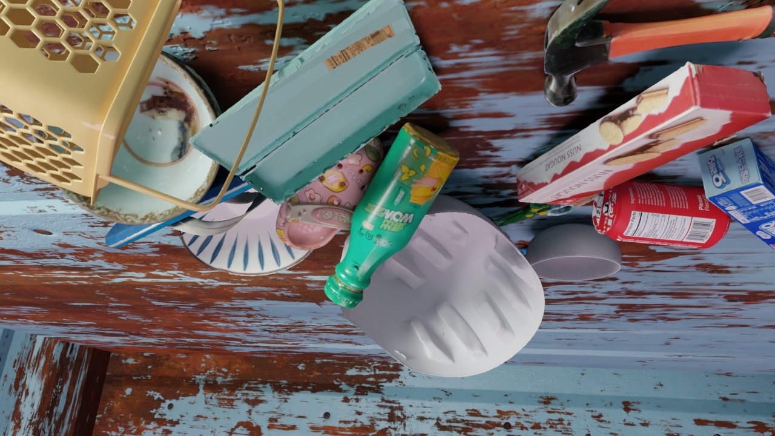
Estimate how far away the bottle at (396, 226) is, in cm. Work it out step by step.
Endpoints: (436, 134), (334, 303)
True size ≈ 21.1 cm
Size in pixels = sqrt((436 - 334)^2 + (303 - 134)^2) = 197 px
Focal length ≈ 560 px
Depth = focal length * true size / size in pixels = 560 * 21.1 / 197 = 60.0 cm
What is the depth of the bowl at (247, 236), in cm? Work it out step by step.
Endpoints: (184, 247), (279, 205)
True size ≈ 13.6 cm
Size in pixels = sqrt((279 - 184)^2 + (247 - 205)^2) = 104 px
Depth = focal length * true size / size in pixels = 560 * 13.6 / 104 = 73.2 cm
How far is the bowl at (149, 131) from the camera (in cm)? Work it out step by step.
Endpoints: (199, 76), (98, 217)
True size ≈ 15.9 cm
Size in pixels = sqrt((199 - 98)^2 + (217 - 76)^2) = 173 px
Depth = focal length * true size / size in pixels = 560 * 15.9 / 173 = 51.5 cm
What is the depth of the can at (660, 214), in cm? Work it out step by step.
Endpoints: (592, 208), (730, 221)
True size ≈ 16.9 cm
Size in pixels = sqrt((730 - 592)^2 + (221 - 208)^2) = 139 px
Depth = focal length * true size / size in pixels = 560 * 16.9 / 139 = 68.1 cm
